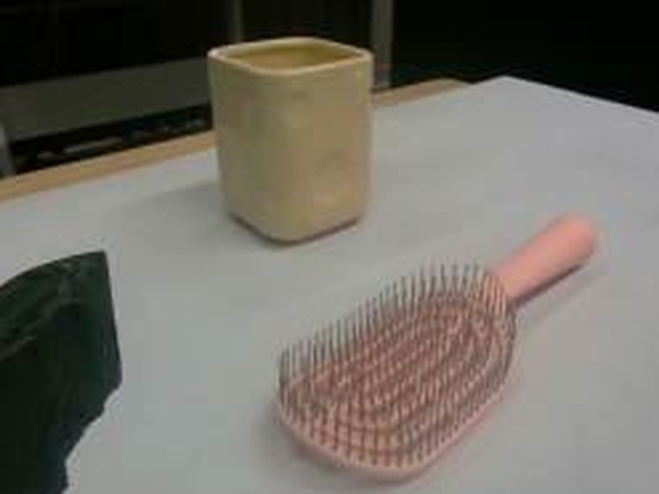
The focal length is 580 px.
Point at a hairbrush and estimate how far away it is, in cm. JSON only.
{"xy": [394, 378], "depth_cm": 25.1}
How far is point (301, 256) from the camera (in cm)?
35.9
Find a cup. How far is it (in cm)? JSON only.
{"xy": [288, 83], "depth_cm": 31.1}
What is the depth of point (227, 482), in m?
0.22
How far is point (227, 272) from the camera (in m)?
0.34
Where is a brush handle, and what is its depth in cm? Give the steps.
Location: (559, 248)
Opposite edges: (531, 239), (562, 275)
Size in the image = √((562 − 531)² + (275 − 239)²) = 48 px
Actual size ≈ 2.7 cm
Distance = focal length × actual size ÷ size in the image = 580 × 2.7 ÷ 48 = 32.6 cm
